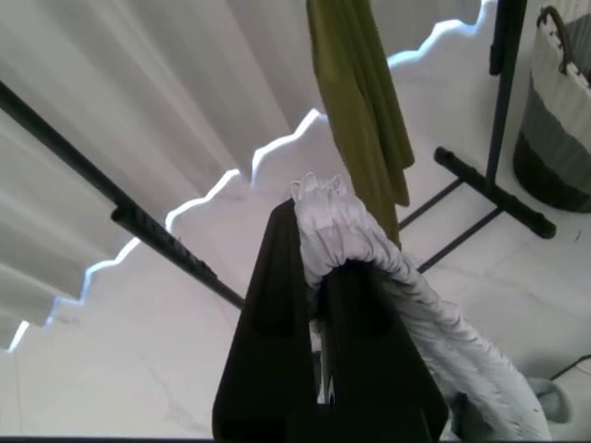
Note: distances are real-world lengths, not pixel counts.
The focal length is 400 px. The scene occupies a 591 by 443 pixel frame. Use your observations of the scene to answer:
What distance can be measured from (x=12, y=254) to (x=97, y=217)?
0.28m

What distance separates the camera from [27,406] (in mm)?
1300

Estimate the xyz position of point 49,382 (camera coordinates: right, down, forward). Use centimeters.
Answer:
(-85.0, 55.8, 132.2)

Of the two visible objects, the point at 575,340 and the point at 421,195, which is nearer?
the point at 575,340

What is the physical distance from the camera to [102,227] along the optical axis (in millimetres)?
1371

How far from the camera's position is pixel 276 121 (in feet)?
4.77

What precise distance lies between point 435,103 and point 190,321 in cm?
110.5

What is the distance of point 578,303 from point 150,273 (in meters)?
1.27

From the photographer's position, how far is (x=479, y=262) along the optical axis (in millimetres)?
1100

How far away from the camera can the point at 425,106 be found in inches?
55.65

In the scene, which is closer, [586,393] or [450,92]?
[586,393]

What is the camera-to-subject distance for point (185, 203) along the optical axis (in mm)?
1508

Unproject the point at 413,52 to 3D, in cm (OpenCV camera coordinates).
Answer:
(44.3, -64.1, 154.0)

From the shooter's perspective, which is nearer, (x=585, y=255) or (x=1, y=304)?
(x=585, y=255)

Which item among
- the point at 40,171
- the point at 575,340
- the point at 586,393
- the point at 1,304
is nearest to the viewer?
the point at 586,393

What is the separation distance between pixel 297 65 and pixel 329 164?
34.8 centimetres

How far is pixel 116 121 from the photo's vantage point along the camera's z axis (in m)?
1.14

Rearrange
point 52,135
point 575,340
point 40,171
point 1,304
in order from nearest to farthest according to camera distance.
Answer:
point 52,135
point 575,340
point 40,171
point 1,304

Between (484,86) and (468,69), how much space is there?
4.04 inches

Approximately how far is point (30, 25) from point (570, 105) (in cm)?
116.1

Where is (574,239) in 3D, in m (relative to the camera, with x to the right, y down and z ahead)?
(0.708, 0.046, 1.057)

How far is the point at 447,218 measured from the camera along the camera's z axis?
1188mm

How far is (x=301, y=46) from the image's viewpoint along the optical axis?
127.2 centimetres
